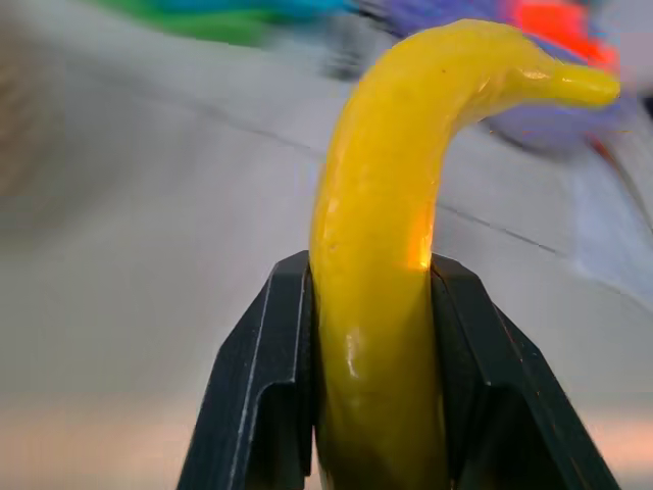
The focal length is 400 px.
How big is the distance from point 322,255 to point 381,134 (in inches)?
1.05

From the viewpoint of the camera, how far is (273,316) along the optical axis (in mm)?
66

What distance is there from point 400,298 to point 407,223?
1.4 centimetres

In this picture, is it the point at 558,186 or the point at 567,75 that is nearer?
the point at 567,75

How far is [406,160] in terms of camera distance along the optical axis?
0.077 m

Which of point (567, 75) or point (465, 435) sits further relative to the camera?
point (567, 75)

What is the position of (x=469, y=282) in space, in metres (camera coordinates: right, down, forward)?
(0.027, 0.007, 0.074)

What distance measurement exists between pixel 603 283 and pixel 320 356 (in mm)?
290

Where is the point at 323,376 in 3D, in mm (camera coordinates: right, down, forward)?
(0, 22, 68)

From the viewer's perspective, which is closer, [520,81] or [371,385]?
[371,385]

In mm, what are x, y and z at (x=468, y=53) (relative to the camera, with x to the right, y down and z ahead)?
(34, -44, 93)

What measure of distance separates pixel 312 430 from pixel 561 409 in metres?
0.037

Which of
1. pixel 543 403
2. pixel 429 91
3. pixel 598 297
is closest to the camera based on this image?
pixel 543 403

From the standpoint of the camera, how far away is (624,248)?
314mm

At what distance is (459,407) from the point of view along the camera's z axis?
0.203ft

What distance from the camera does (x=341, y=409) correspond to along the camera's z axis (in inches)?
2.59

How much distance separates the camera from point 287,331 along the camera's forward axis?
63 millimetres

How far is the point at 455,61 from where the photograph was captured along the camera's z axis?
0.295 ft

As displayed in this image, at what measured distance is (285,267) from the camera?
80 mm

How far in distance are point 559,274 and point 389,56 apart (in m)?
0.242

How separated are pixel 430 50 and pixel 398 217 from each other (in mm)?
44

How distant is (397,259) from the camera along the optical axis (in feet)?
0.233

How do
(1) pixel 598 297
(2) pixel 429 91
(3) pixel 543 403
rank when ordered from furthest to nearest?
(1) pixel 598 297 → (2) pixel 429 91 → (3) pixel 543 403
